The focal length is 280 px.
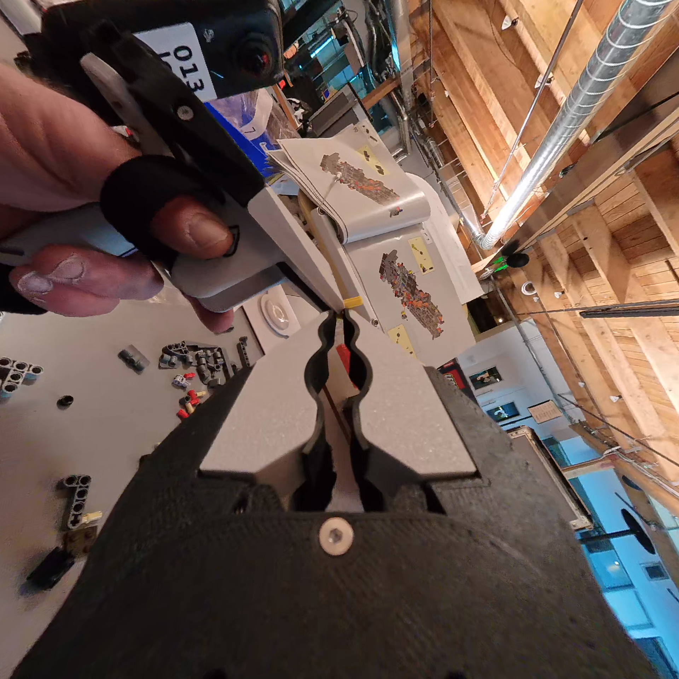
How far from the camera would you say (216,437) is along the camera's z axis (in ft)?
0.23

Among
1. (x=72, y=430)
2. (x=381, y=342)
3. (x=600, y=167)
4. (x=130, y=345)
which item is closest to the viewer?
(x=381, y=342)

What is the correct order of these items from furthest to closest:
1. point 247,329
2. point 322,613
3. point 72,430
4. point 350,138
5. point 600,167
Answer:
point 600,167 > point 350,138 > point 247,329 > point 72,430 > point 322,613

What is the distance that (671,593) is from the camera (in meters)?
4.69

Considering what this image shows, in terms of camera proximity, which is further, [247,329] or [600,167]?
[600,167]

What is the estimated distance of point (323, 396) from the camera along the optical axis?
57.9 centimetres

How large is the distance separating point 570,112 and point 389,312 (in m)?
3.11

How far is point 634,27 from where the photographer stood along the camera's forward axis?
157.4cm

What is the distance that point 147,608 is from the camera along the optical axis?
0.04m

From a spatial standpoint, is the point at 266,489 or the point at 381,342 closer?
the point at 266,489

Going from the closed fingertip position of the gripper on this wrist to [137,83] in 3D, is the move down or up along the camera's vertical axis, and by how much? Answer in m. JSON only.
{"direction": "up", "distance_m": 0.083}

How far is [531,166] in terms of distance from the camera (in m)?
3.15

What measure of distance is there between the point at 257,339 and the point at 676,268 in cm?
462.6

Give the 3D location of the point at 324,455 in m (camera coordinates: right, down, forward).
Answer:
(-0.025, 0.191, 0.471)

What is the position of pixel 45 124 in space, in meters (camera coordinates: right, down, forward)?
(-0.102, -0.075, 0.099)

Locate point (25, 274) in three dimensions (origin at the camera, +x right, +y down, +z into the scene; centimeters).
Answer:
(-12.6, -2.6, 11.4)

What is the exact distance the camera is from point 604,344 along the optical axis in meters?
4.80

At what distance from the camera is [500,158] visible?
4932mm

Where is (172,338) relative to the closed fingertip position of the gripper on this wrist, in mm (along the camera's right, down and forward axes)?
(-186, 13, 163)

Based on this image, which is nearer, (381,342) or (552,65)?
(381,342)

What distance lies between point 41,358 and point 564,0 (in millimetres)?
4656

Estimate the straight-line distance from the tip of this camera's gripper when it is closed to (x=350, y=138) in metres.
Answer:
0.52

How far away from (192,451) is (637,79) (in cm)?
389.2

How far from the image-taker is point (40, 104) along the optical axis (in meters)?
0.10

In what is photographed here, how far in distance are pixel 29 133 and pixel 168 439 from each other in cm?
11.9

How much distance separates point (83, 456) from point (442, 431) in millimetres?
253

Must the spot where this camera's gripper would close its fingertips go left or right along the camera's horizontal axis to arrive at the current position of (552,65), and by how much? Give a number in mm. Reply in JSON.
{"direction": "right", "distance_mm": 1922}
